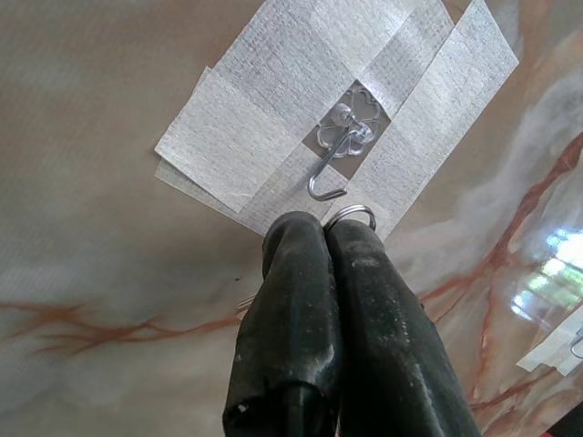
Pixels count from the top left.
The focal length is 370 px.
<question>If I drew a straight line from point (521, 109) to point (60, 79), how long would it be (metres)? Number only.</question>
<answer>0.154</answer>
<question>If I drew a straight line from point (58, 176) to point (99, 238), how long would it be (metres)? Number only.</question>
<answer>0.021</answer>
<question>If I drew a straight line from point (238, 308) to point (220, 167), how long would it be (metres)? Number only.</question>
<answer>0.058</answer>
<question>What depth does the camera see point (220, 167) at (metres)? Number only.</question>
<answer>0.107</answer>
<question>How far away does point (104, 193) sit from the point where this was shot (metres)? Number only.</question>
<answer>0.098</answer>
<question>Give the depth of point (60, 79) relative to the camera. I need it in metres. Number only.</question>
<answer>0.082</answer>
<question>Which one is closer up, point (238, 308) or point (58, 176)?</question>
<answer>point (58, 176)</answer>
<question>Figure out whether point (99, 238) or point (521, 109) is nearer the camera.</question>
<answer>point (99, 238)</answer>
